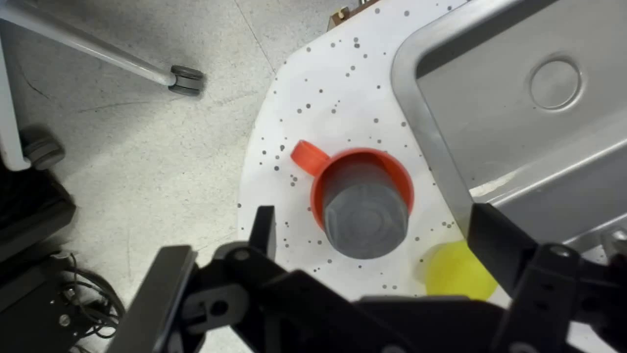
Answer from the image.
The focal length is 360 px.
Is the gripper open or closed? It is open.
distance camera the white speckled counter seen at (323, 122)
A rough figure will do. Approx. 23cm.
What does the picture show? A black gripper is over a speckled white surface holding a red-orange cup with a gray cup-like object in it, next to a metal sink-like basin.
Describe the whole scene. A white surface with gray speckles holds a red-orange cup with a gray cup-like object inside it, and a yellow object sits nearby, partly hidden by the black gripper. A gray metal basin like a sink is set on the right. On the left is a pale floor with metal legs on casters and some dark equipment with cables.
